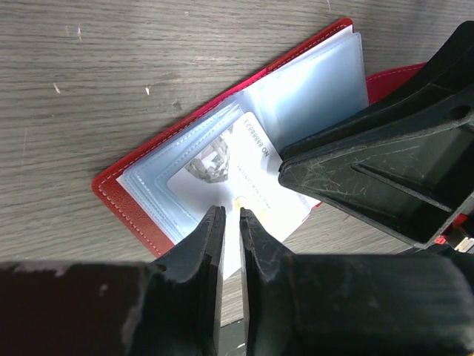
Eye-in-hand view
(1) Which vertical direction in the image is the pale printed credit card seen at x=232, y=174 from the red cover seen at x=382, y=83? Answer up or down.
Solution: down
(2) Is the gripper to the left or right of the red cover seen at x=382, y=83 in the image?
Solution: left
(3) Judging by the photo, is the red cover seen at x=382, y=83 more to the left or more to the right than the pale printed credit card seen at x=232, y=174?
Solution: right
